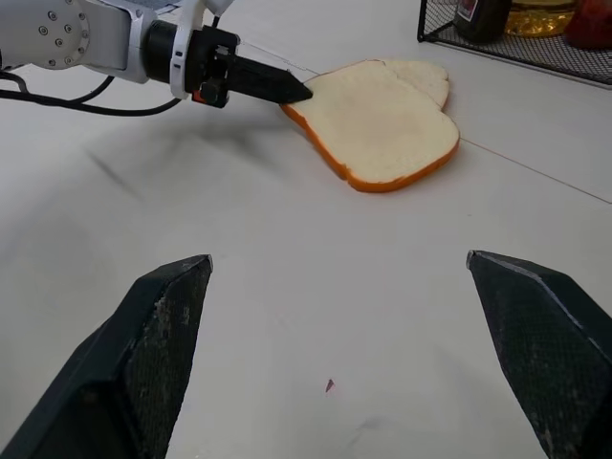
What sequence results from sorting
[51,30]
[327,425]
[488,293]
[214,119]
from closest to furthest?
[488,293], [327,425], [51,30], [214,119]

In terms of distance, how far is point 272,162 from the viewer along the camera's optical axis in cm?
32.3

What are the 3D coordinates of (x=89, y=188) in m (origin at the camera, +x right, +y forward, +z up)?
(-0.184, 0.326, 0.035)

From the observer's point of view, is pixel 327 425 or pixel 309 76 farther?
pixel 309 76

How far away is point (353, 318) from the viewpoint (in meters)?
0.211

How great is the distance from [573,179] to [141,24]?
13.61 inches

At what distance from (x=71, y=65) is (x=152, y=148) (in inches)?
3.68

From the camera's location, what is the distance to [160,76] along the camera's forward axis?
0.310 meters

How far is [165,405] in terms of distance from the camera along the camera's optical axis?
7.1 cm

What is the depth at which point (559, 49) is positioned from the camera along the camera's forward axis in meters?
0.394

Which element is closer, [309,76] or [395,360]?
[395,360]

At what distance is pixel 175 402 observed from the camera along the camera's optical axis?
7.6 centimetres

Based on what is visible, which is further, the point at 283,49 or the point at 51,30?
the point at 283,49

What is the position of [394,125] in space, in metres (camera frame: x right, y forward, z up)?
(0.079, 0.321, 0.088)

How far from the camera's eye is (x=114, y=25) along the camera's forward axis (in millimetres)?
286

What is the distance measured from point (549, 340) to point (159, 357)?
0.071m

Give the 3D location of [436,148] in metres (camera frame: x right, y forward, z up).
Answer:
(0.107, 0.298, 0.064)

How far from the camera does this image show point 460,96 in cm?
35.8

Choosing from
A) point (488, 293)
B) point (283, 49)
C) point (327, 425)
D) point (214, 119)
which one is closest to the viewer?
point (488, 293)

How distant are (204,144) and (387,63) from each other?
0.205m

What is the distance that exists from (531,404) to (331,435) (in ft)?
0.396

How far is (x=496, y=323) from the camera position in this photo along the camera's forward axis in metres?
0.088

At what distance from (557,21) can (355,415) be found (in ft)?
1.516
